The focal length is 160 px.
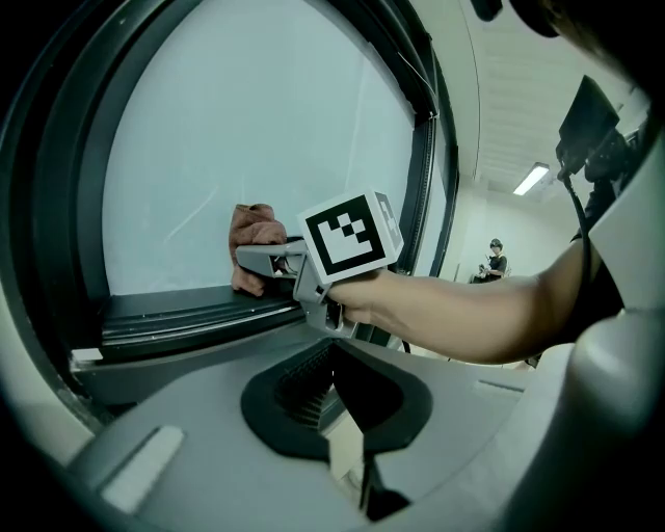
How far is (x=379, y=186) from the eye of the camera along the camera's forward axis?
450 millimetres

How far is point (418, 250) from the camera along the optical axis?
64.4 cm

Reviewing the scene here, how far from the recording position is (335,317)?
0.187 meters

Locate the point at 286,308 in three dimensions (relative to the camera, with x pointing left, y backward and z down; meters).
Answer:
(0.067, -0.217, 0.063)

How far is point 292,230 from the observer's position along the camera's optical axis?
0.278 meters

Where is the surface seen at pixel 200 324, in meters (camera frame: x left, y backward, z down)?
(0.142, -0.132, 0.064)

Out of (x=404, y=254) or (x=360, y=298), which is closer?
(x=360, y=298)

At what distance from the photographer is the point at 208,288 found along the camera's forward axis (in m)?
0.191

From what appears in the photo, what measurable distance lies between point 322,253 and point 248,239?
0.121m

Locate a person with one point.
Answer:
(495, 260)

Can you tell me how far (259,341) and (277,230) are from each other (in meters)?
0.159

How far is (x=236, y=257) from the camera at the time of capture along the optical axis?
202 mm

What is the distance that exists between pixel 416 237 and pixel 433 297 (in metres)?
0.562

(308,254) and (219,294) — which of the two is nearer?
(308,254)

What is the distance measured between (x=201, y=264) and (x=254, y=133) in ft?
0.677

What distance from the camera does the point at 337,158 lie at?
0.304 m

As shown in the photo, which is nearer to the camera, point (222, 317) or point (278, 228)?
point (222, 317)

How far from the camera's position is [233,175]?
18.2cm
